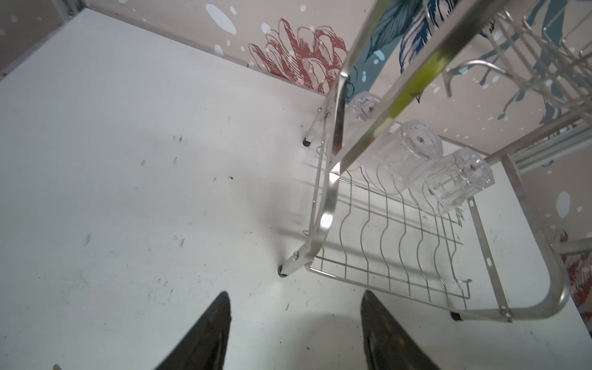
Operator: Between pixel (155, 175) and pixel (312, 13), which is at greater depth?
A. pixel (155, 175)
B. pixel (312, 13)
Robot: B.
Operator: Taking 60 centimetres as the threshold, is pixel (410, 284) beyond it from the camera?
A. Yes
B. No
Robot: B.
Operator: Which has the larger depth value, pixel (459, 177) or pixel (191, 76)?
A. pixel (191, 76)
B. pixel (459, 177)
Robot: A.
